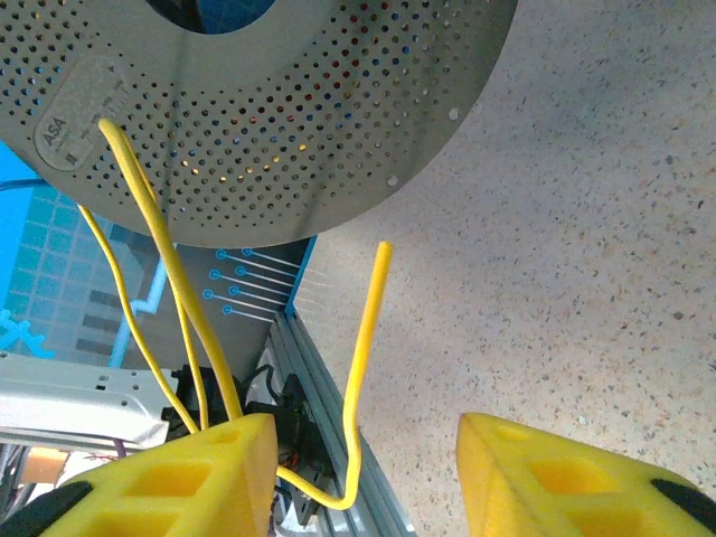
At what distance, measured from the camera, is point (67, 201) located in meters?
0.65

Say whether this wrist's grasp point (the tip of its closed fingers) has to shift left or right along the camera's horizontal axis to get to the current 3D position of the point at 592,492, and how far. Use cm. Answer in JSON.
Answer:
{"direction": "right", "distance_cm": 3.1}

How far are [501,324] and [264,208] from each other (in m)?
0.17

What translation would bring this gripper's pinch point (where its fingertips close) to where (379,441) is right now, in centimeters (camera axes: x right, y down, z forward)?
(1.5, 10.2, 26.2)

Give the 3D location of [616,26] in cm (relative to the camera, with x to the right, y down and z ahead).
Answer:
(15.1, -14.5, 25.4)

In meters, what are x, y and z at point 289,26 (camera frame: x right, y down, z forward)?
(-0.022, -0.079, 0.138)

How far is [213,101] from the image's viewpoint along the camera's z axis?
0.485ft

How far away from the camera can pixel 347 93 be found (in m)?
0.14

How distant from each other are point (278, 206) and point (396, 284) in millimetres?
263

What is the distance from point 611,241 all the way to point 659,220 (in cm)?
2.4

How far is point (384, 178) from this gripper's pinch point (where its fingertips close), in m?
0.09

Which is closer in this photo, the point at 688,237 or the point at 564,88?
the point at 688,237

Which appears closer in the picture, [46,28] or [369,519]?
[46,28]

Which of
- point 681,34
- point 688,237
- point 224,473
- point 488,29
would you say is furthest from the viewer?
point 681,34

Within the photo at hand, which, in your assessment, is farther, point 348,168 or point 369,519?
point 369,519

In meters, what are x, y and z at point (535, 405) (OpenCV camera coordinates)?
(0.092, 0.069, 0.228)

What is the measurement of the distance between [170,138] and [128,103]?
0.70 inches

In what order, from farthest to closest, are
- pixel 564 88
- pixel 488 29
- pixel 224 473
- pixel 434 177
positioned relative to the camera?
pixel 434 177, pixel 564 88, pixel 488 29, pixel 224 473

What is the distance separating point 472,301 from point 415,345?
70 mm

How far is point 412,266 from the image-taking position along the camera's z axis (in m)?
0.39

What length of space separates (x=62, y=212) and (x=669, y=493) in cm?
77.3

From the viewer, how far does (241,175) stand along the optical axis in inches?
6.05

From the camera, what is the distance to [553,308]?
0.777ft

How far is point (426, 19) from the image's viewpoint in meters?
0.14

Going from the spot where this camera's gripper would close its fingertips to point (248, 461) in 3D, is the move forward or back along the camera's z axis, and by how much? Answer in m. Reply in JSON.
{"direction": "back", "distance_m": 0.018}

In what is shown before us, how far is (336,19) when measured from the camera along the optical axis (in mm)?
137

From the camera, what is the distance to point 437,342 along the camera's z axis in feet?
1.06
